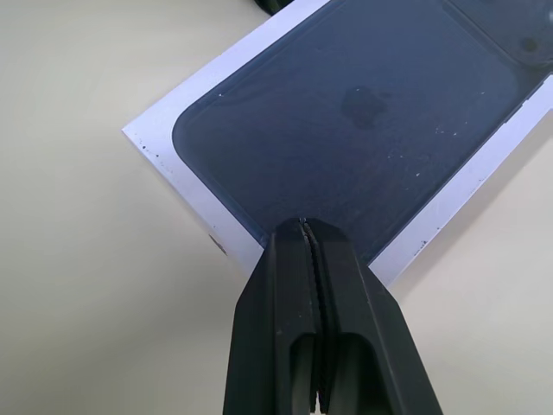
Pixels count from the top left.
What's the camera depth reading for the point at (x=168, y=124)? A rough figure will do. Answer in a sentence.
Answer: The estimated depth of the point at (x=168, y=124) from the camera is 4 inches.
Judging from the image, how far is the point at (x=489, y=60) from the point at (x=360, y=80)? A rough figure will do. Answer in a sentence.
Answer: Taking depth into account, the point at (x=489, y=60) and the point at (x=360, y=80) are 2 inches apart.
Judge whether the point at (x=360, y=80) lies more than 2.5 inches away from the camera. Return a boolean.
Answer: True
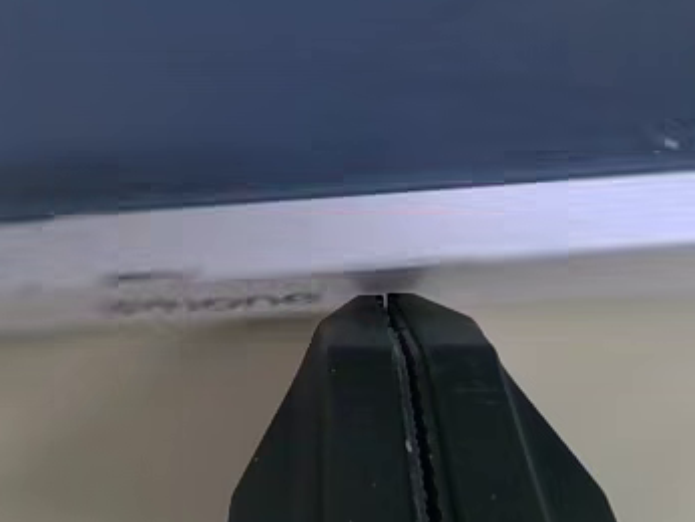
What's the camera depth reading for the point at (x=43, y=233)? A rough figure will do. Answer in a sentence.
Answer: The estimated depth of the point at (x=43, y=233) from the camera is 3 inches.
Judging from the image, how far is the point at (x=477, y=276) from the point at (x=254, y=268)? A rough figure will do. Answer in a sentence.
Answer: Taking depth into account, the point at (x=477, y=276) and the point at (x=254, y=268) are 1 inch apart.
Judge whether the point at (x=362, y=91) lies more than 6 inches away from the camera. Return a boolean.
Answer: False
